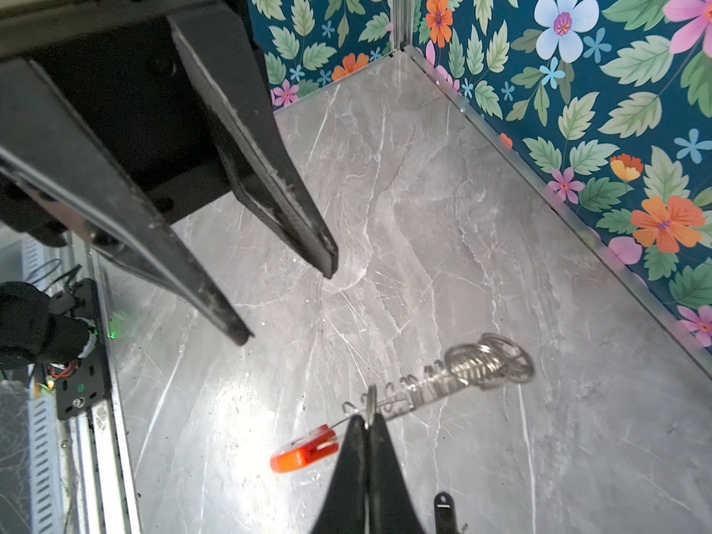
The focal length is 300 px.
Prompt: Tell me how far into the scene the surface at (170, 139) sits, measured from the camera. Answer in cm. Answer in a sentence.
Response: Looking through the camera, the surface at (170, 139) is about 11.3 cm away.

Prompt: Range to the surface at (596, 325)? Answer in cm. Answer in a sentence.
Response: From where the picture was taken, the surface at (596, 325) is about 40.1 cm away.

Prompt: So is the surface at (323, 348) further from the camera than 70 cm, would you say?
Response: No.

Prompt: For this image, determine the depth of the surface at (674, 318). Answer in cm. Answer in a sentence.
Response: The distance from the camera to the surface at (674, 318) is 40.4 cm.

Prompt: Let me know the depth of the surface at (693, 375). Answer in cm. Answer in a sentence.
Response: The surface at (693, 375) has a depth from the camera of 36.6 cm.

